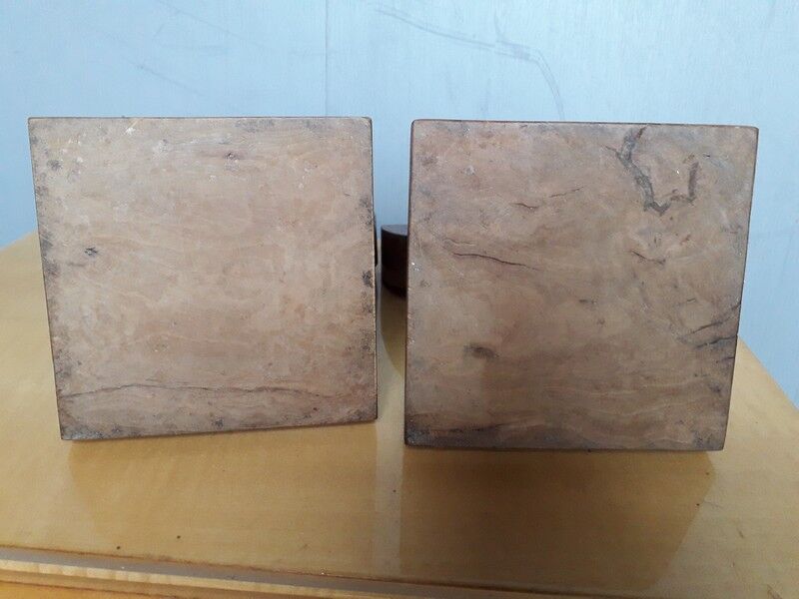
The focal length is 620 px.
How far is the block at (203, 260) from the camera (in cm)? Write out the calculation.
Edges: (44, 278), (377, 278)
Actual span ~ 14.1 cm
Apparent span = 377 - 44 = 333 px
Distance = focal length * actual span / apparent span = 620 * 14.1 / 333 = 26.3 cm
